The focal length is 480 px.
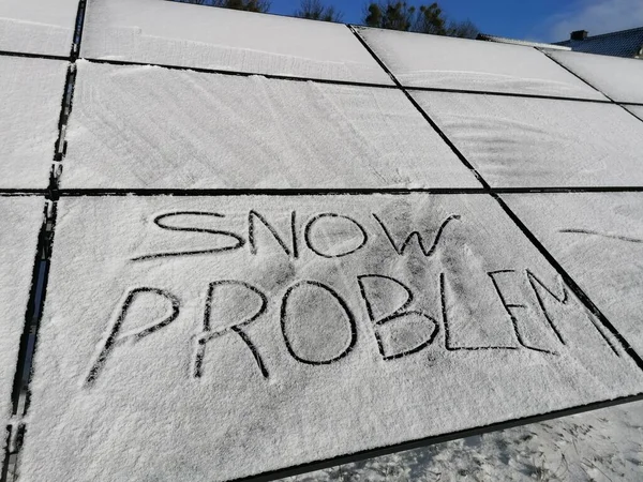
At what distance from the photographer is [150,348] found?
3.42ft

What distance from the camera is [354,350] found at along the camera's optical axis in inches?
44.3

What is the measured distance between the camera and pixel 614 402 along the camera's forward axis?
1149 millimetres

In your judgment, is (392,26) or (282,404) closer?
(282,404)

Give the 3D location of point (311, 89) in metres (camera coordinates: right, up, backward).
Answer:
(-0.05, 0.69, -2.18)

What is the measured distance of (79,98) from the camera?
1.76m

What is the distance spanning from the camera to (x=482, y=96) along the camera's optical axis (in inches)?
97.4

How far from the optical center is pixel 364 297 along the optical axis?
1.27 metres

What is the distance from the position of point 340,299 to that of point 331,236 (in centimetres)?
26

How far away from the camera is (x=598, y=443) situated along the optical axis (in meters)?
1.06

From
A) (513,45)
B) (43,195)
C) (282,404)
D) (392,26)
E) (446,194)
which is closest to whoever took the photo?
(282,404)

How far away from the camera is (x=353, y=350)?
1.12 m

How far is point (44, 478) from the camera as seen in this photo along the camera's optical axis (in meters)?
0.82

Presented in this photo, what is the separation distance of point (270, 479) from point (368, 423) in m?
0.23

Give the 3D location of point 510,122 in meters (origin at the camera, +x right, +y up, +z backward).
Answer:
(0.91, 0.57, -2.30)

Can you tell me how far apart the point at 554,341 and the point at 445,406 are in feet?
1.31

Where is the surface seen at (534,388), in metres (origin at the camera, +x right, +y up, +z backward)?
(0.50, -0.35, -1.13)

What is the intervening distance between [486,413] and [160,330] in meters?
0.75

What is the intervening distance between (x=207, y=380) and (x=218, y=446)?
5.7 inches

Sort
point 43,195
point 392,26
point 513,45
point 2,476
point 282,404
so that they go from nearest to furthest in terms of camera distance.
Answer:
1. point 2,476
2. point 282,404
3. point 43,195
4. point 513,45
5. point 392,26

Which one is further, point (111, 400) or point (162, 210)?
point (162, 210)

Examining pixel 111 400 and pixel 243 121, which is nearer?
pixel 111 400

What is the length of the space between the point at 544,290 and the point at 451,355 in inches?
17.0
